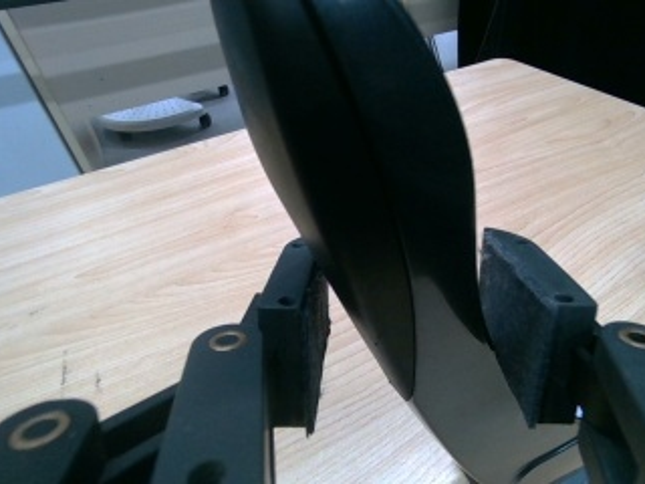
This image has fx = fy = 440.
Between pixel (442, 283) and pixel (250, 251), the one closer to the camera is pixel (442, 283).
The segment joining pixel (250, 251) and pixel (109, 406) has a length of 15 cm.
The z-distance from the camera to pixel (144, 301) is 35 cm.
